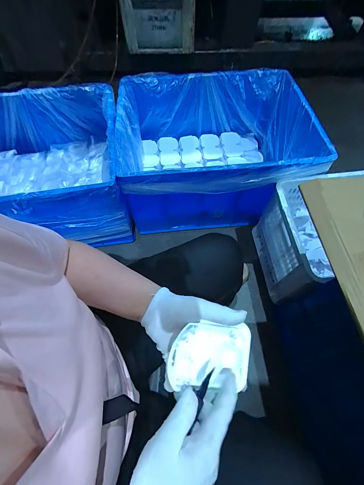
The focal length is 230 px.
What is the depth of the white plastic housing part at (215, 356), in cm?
27.6
